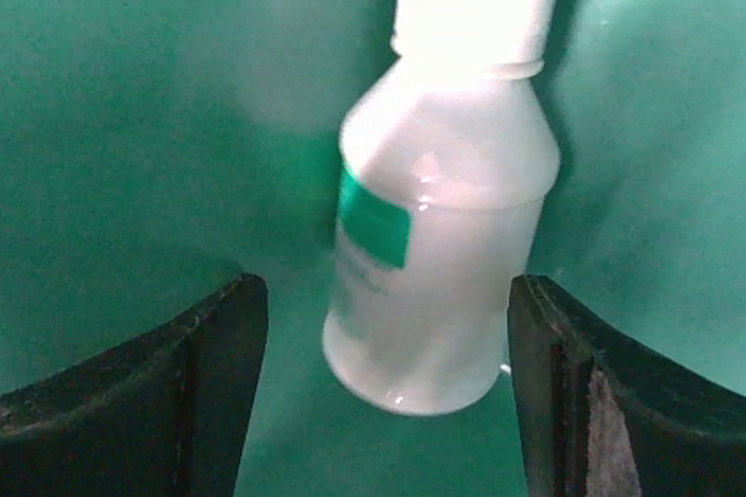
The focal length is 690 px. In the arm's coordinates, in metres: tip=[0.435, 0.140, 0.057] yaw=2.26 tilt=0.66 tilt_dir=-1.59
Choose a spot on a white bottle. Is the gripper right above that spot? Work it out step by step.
White bottle: at (448, 146)
Where the gripper would land: (386, 288)
Gap right in the image ~ 0.012 m
Gap up in the image ~ 0.034 m
Image right, in the arm's axes = (cos(yaw), sin(yaw)) = (cos(2.26), sin(2.26)) = (-0.636, 0.772)
Image up, in the arm's axes = (-sin(yaw), cos(yaw)) = (-0.772, -0.636)
Move = gap right * image right + gap up * image up = 0.012 * (-0.636, 0.772) + 0.034 * (-0.772, -0.636) = (-0.034, -0.012) m
New position = tip + move = (0.435, 0.140) + (-0.034, -0.012) = (0.401, 0.128) m
Length of the move = sqrt((-0.034)**2 + (-0.012)**2) = 0.036 m
Lined up (within 0.02 m)? 0.036 >= 0.02, so no
